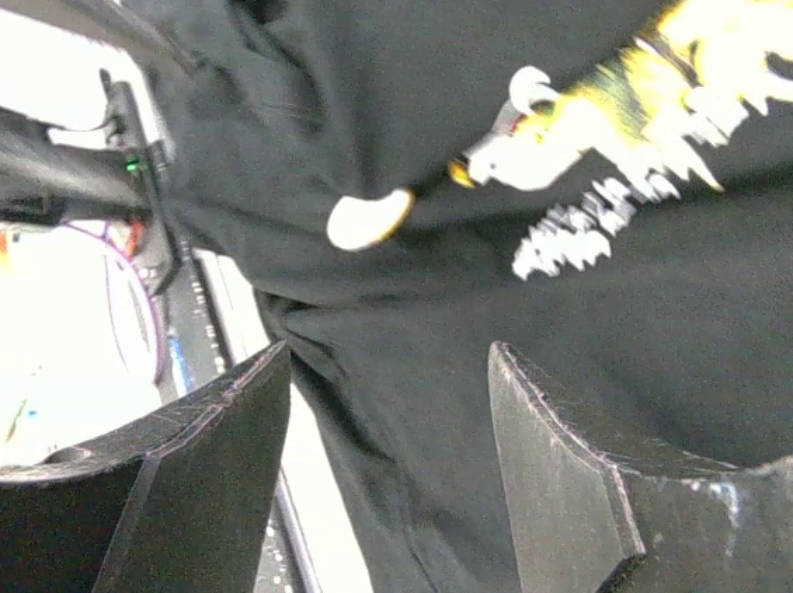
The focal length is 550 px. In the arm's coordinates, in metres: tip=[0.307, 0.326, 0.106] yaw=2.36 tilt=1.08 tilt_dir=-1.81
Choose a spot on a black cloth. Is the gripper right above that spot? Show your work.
Black cloth: at (355, 67)
Where the gripper would land: (544, 331)
Gap right in the picture ~ -0.078 m
Gap up in the picture ~ 0.111 m
Picture right, in the arm's axes = (cos(yaw), sin(yaw)) = (cos(2.36), sin(2.36)) = (-0.710, 0.704)
Picture up, in the arm's axes = (-sin(yaw), cos(yaw)) = (-0.704, -0.710)
Move = gap right * picture right + gap up * picture up = -0.078 * (-0.710, 0.704) + 0.111 * (-0.704, -0.710) = (-0.023, -0.134) m
New position = tip + move = (0.307, 0.326) + (-0.023, -0.134) = (0.284, 0.192) m
Distance to move = sqrt((-0.023)**2 + (-0.134)**2) = 0.136 m
Lined up (within 0.02 m)? 0.136 >= 0.02, so no
